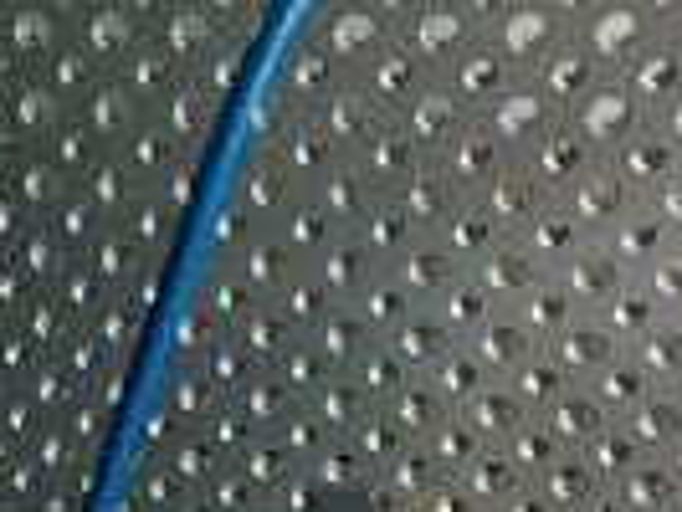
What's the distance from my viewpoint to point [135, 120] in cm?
The distance from the camera to point [135, 120] is 39.1 cm.

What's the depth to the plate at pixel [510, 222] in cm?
The plate at pixel [510, 222] appears at a camera distance of 39.6 cm.

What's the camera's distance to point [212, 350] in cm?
Seen from the camera, point [212, 350] lies at a depth of 41.3 cm.

